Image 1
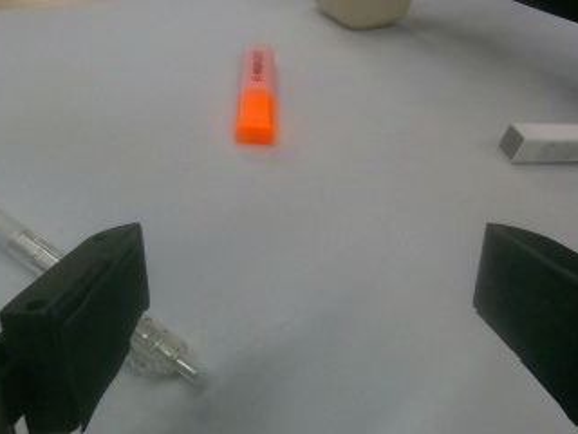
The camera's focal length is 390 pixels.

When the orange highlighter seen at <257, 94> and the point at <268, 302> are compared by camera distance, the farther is the orange highlighter seen at <257, 94>.
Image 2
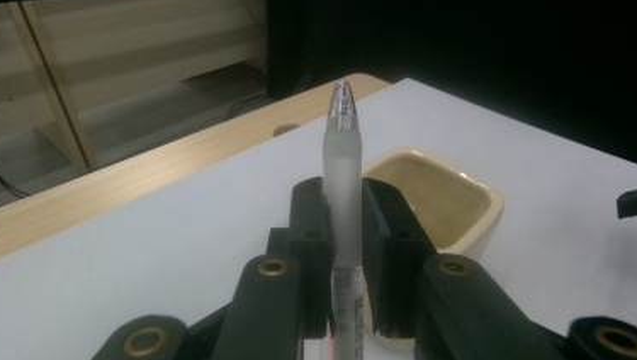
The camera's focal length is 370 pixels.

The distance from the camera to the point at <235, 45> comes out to 172.8 cm.
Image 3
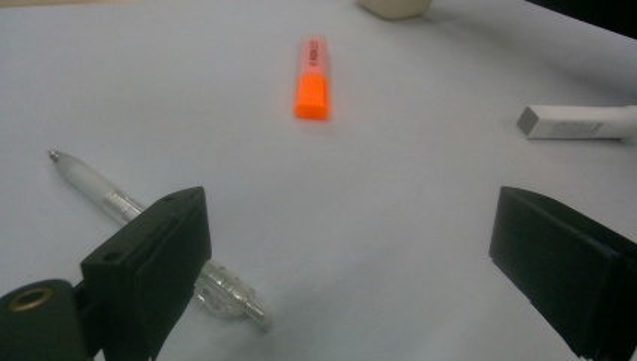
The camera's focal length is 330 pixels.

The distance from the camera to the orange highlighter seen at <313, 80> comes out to 24.3 cm.
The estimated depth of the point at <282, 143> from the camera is 21.1 cm.
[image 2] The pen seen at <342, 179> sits 9.2 cm from the camera.
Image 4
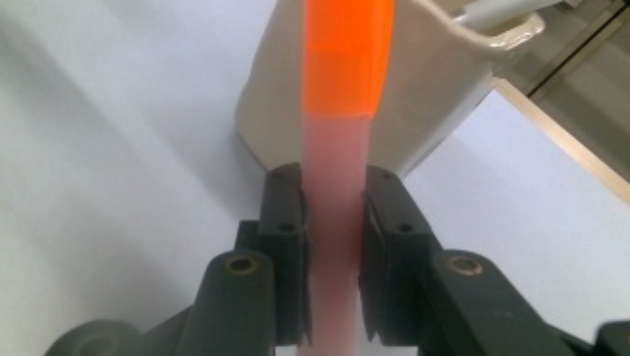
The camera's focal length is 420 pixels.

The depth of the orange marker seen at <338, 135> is 8.4 cm.
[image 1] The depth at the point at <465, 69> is 35.7 cm.
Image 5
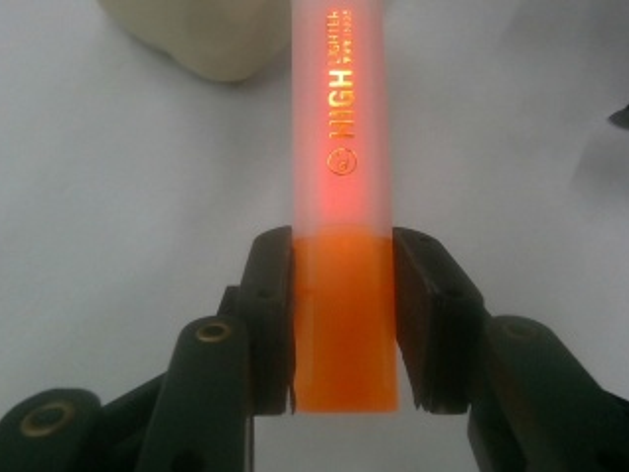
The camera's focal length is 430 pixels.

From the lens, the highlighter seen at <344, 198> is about 8.5 cm away.
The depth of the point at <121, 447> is 6.0 cm.
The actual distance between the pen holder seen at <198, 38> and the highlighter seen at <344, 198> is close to 9.6 cm.
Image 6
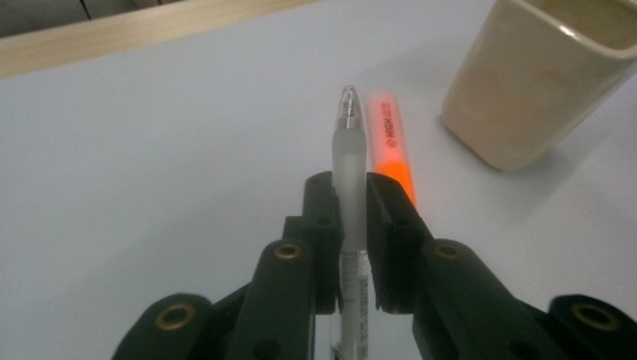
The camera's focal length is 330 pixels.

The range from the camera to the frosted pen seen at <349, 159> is 9.3 cm.
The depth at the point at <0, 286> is 17.0 cm.
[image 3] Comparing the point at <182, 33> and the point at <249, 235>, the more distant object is the point at <182, 33>.
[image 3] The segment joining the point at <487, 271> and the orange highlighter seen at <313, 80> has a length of 17.0 cm.
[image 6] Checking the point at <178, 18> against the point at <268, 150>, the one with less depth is the point at <268, 150>.
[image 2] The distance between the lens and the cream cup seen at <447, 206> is 25.5 cm.
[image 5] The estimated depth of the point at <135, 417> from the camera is 6.3 cm.
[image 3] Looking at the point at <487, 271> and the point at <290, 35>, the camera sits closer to the point at <487, 271>.
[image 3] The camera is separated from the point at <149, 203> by 16.6 cm.
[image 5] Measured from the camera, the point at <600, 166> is 18.2 cm away.
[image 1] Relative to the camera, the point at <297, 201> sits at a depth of 20.6 cm.
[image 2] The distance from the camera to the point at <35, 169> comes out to 139.4 cm.
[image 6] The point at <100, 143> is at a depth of 22.8 cm.
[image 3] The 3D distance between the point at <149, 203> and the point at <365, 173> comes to 12.2 cm.
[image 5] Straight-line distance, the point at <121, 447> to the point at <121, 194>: 11.7 cm.
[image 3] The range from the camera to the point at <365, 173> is 20.1 cm.
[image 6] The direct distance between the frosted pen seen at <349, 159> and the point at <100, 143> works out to 21.3 cm.
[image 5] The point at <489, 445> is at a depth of 6.6 cm.
